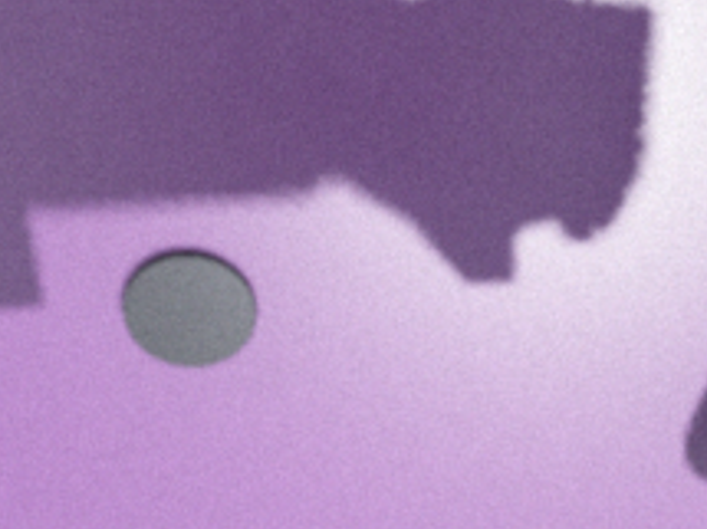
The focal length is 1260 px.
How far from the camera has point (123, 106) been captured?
170mm

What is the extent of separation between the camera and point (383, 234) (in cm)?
18.1

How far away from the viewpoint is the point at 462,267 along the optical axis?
0.184 m

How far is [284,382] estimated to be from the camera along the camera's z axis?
194 mm

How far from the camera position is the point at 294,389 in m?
0.195
